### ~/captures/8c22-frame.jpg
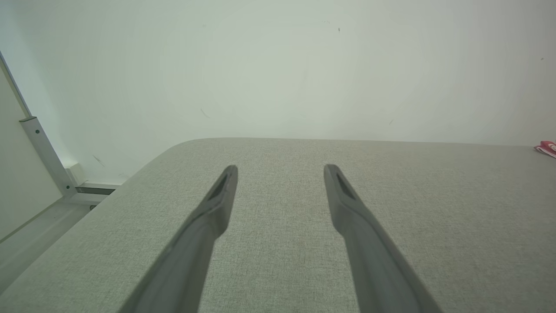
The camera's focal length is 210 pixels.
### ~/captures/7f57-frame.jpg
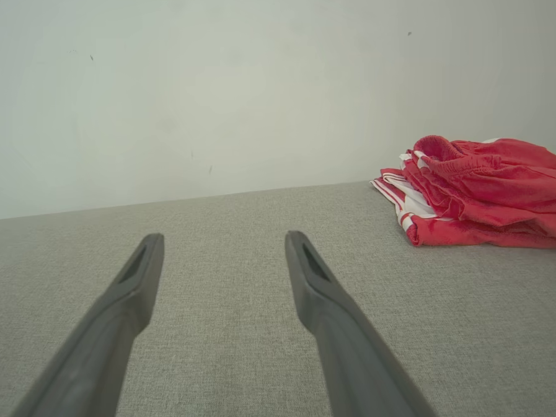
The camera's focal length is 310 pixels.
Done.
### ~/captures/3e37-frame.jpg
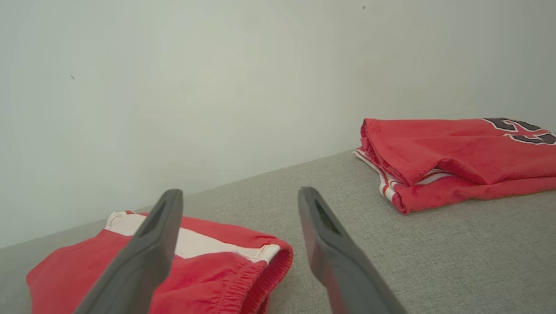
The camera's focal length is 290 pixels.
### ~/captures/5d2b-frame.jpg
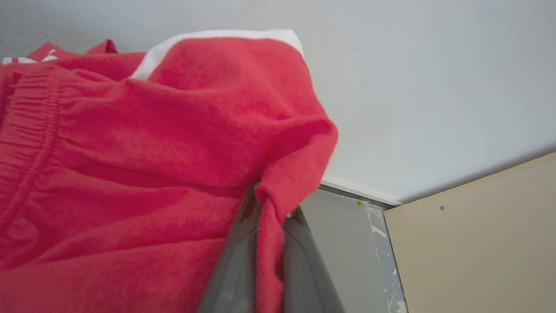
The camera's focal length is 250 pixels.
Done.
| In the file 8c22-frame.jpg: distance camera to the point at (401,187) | 13 in |
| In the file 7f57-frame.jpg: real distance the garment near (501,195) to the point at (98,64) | 26 in |
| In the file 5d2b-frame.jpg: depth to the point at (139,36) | 14 in |
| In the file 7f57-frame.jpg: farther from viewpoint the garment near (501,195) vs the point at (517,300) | The garment near (501,195) |
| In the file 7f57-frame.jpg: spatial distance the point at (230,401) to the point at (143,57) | 24 in |
